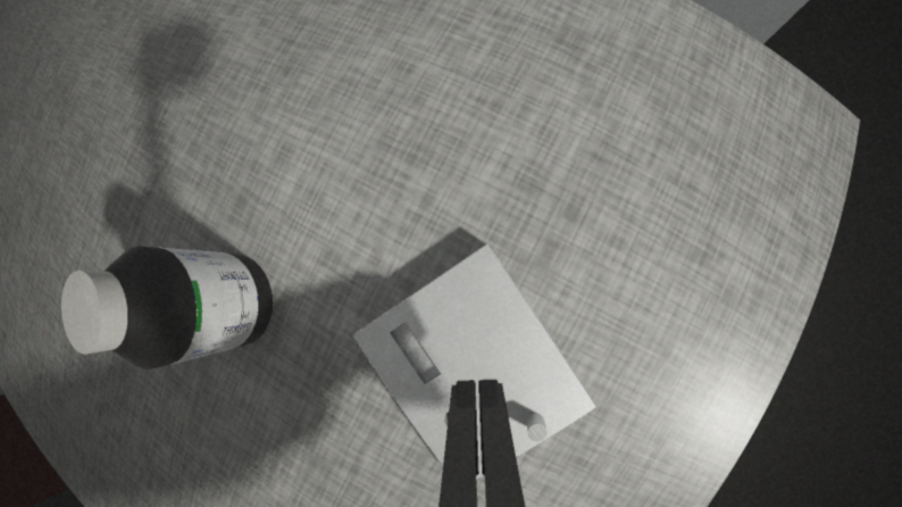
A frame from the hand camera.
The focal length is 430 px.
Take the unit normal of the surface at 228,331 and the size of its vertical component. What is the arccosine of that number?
Around 90 degrees.
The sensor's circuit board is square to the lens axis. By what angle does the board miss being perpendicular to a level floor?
Around 82 degrees.
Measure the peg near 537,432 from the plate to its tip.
Around 14 mm.
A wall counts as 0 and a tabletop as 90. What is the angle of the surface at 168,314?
Around 31 degrees.
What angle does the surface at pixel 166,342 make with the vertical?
Around 31 degrees.
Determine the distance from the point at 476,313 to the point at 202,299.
Around 116 mm.
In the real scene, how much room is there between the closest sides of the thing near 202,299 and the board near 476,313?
Around 54 mm.
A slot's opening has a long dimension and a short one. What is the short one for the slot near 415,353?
Around 9 mm.
